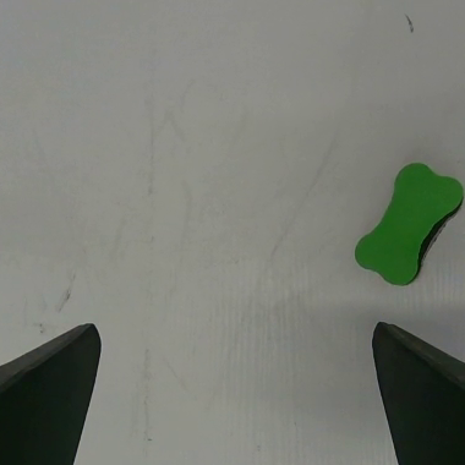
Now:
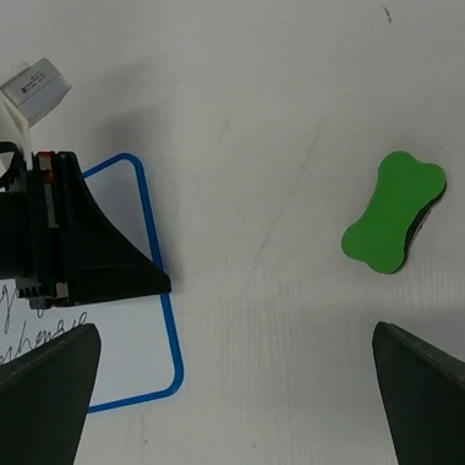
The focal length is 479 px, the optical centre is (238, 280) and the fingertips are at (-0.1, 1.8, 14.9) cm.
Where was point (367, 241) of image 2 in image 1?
[381, 252]
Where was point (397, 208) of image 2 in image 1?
[412, 221]
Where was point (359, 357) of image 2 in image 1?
[367, 364]
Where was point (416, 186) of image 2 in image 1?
[433, 199]
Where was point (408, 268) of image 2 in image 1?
[420, 279]
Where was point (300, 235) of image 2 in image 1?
[313, 242]
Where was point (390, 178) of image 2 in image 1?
[407, 189]
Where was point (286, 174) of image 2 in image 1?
[301, 180]
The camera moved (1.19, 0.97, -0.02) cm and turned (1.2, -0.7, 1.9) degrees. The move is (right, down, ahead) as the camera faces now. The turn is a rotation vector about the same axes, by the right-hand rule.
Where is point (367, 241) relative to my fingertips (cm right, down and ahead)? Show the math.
Same point in image 1: (381, 252)
Lens distortion: small
With the camera's turn undone = (381, 252) rotated by (-1.2, 0.7, -1.9) degrees = (386, 257)
Shift in x = 386 - 367 = 19 px
Pixels from centre = 386 - 238 = 148 px
Depth = (focal length * move right - pixels from centre * move ahead) / shift = (479 * 1.19 - 148 * (-0.02)) / 19 = (570.01 - (-2.96)) / 19 = 572.97 / 19 = 30.2 cm
Right of the camera = (x - centre x) * depth / focal length = (367 - 238) * 30.2 / 479 = 8.1 cm
Down from the camera = (y - centre y) * depth / focal length = (241 - 280) * 30.2 / 479 = -2.5 cm
Offset = (right, down, depth) - fingertips = (8.1, -2.5, 30.2) - (-0.1, 1.8, 14.9) = (8.2, -4.3, 15.3) cm
Would the fingertips close on that exact spot? no
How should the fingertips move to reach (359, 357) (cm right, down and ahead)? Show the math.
Same point in image 1: (367, 364)
Lens distortion: small
With the camera's turn undone = (367, 364) rotated by (-1.2, 0.7, -1.9) degrees = (377, 370)
Shift in x = 377 - 359 = 18 px
Pixels from centre = 377 - 238 = 139 px
Depth = (focal length * move right - pixels from centre * move ahead) / shift = (479 * 1.19 - 139 * (-0.02)) / 18 = (570.01 - (-2.78)) / 18 = 572.79 / 18 = 31.8 cm
Right of the camera = (x - centre x) * depth / focal length = (359 - 238) * 31.8 / 479 = 8.0 cm
Down from the camera = (y - centre y) * depth / focal length = (357 - 280) * 31.8 / 479 = 5.1 cm
Offset = (right, down, depth) - fingertips = (8.0, 5.1, 31.8) - (-0.1, 1.8, 14.9) = (8.1, 3.3, 16.9) cm
Would the fingertips close on that exact spot? no
